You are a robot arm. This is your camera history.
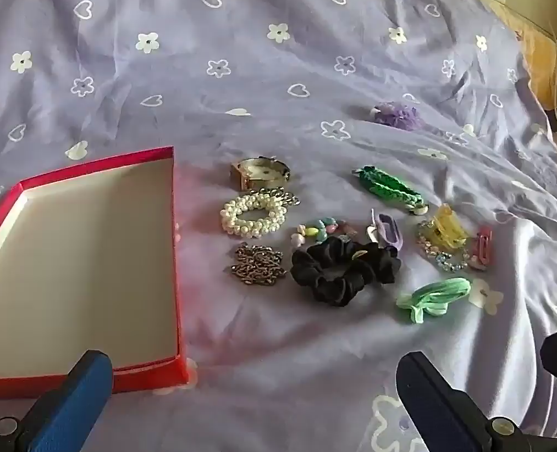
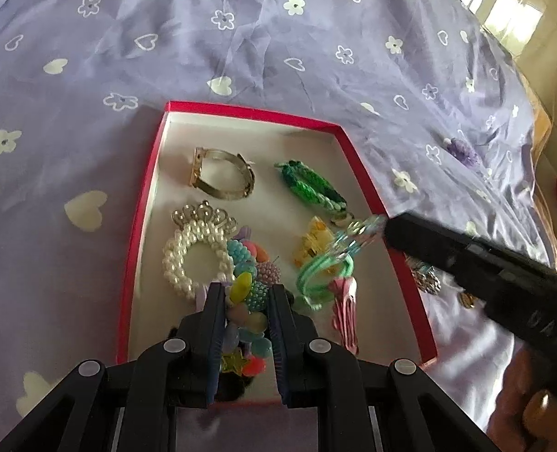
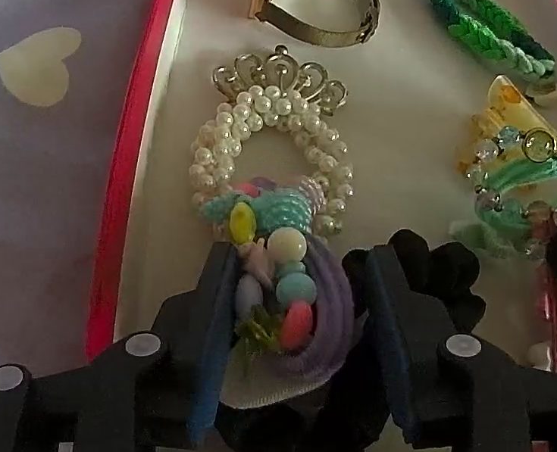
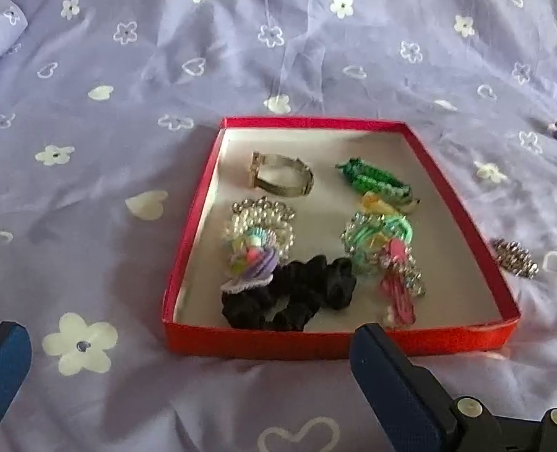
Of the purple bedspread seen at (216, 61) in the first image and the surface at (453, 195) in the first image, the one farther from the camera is the purple bedspread seen at (216, 61) in the first image.
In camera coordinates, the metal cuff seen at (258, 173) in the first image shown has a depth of 378 mm.
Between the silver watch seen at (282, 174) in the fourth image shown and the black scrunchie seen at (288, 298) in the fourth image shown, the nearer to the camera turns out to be the black scrunchie.
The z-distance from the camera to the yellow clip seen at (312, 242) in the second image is 211 mm.
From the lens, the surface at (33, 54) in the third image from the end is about 235 mm away.
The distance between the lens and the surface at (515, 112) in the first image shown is 642 mm.
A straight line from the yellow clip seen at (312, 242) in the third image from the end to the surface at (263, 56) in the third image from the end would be 344 mm long.
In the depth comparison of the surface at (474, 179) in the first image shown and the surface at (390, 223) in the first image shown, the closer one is the surface at (390, 223) in the first image shown.
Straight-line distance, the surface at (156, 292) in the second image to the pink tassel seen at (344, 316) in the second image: 127 mm.
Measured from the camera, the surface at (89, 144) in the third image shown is 150 mm away.
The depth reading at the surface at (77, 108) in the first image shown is 469 mm.
